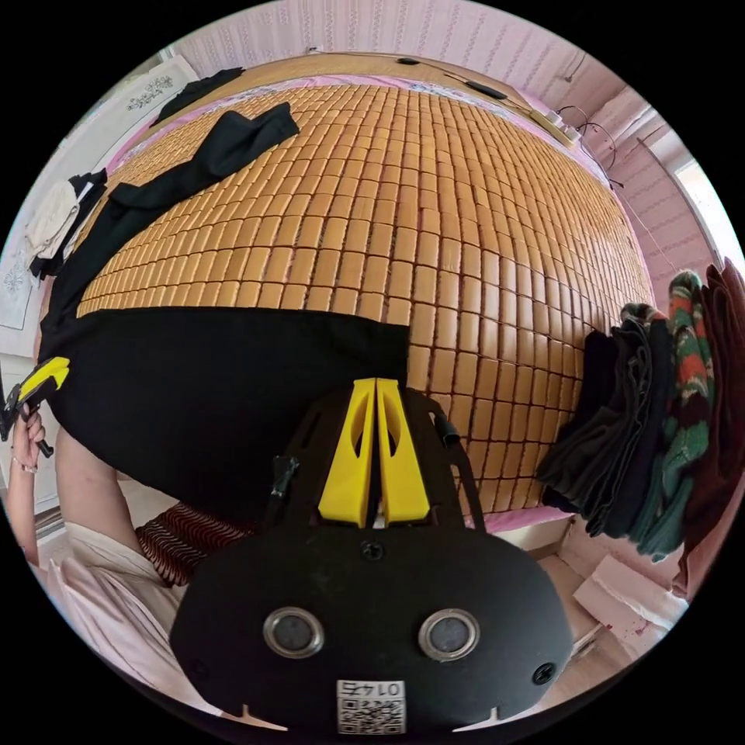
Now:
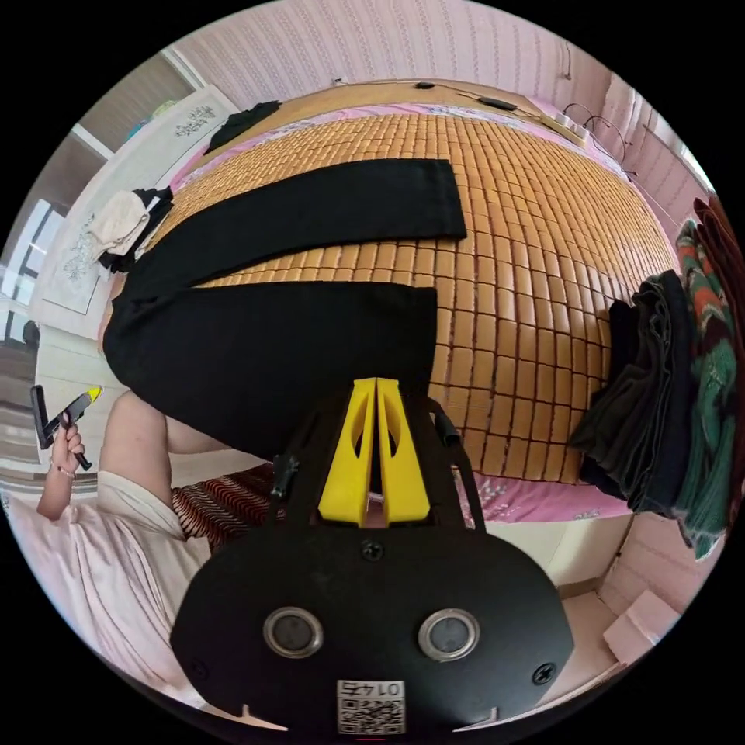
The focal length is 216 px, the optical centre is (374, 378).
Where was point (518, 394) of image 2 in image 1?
[493, 437]
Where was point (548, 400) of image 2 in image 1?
[520, 440]
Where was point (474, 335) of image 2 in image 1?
[453, 377]
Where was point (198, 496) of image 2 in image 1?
[161, 535]
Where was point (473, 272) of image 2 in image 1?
[457, 297]
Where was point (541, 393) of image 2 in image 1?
[514, 434]
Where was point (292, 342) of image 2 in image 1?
[237, 386]
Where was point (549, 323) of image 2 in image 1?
[529, 358]
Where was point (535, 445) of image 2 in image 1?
[505, 482]
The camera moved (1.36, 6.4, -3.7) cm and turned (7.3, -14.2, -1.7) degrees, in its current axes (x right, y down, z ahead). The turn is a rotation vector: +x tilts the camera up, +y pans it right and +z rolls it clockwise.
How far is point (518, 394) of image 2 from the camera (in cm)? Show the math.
Same point in image 1: (493, 437)
Lens distortion: too large to triangulate
Estimated depth ≈ 17.5 cm
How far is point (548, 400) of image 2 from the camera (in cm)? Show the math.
Same point in image 1: (520, 440)
Lens distortion: too large to triangulate
Estimated depth ≈ 16.8 cm
